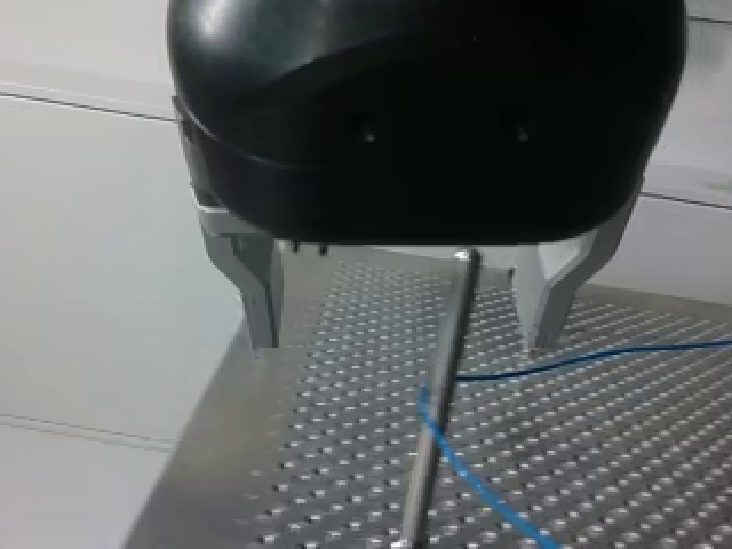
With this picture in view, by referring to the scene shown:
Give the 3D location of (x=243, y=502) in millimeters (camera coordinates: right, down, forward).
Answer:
(-63, 117, 352)

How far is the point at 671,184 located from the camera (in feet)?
4.09

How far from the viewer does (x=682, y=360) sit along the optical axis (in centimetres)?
61.9

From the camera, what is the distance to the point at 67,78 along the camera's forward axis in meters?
1.33

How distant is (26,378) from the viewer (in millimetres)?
1406

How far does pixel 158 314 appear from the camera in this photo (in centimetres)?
134.1

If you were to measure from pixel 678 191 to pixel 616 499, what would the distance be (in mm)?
942

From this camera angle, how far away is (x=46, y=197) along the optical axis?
1262mm

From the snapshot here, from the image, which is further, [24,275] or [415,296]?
[24,275]

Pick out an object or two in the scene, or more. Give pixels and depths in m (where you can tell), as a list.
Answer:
- thin upright metal post (442, 387): 0.303 m
- perforated table (657, 456): 0.461 m
- blue cable (591, 355)

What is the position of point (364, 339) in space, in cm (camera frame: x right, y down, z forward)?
(-0.1, 5.2, 55.6)

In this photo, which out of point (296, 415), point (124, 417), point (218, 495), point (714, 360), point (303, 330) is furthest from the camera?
point (124, 417)

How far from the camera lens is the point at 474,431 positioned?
0.45 meters

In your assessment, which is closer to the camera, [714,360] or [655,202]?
[714,360]

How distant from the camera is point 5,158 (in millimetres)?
1239

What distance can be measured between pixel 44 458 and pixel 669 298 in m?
1.19

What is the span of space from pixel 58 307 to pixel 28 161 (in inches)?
11.29

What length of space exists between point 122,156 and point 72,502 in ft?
2.11
